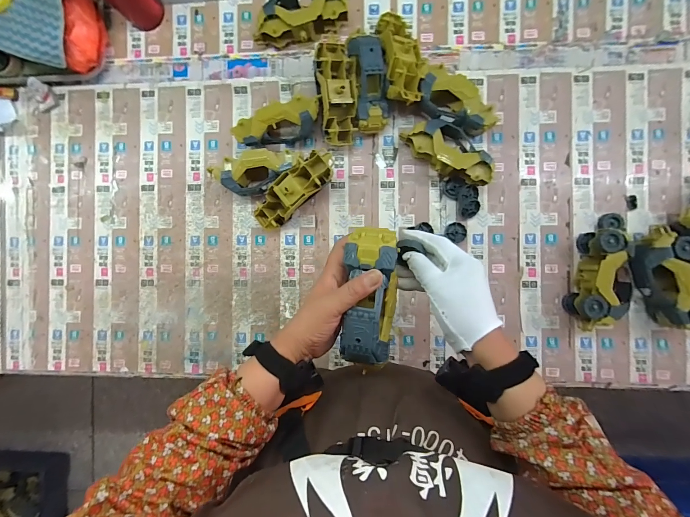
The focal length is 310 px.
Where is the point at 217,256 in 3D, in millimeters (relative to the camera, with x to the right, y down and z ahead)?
(-251, -3, 611)

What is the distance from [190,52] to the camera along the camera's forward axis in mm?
619

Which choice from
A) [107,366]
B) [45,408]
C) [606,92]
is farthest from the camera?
[45,408]

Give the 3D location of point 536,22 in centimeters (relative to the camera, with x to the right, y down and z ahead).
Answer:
(35.3, -43.5, 57.0)

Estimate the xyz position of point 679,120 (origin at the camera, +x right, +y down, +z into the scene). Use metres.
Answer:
(0.595, -0.245, 0.549)

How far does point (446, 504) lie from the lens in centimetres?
20.2

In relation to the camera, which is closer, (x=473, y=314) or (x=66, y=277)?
(x=473, y=314)

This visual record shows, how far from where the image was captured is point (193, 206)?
2.019ft

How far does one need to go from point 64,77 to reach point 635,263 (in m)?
1.12

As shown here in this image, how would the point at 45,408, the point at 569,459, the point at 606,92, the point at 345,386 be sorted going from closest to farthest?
the point at 569,459 < the point at 345,386 < the point at 606,92 < the point at 45,408

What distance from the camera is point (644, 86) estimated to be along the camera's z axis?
55.7 centimetres

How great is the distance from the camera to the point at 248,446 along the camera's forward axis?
313mm

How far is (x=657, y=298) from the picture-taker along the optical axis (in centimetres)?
52.9

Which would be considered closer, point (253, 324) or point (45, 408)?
point (253, 324)

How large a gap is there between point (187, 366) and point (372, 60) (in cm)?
66.1

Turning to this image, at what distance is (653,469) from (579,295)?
118.6 cm

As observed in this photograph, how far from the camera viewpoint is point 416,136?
0.54m

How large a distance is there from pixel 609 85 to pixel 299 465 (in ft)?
2.53

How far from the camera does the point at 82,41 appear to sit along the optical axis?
0.58m

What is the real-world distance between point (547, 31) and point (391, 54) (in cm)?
30.7

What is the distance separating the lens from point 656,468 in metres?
1.13

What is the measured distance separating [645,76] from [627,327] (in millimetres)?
450

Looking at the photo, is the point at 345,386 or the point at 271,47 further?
the point at 271,47
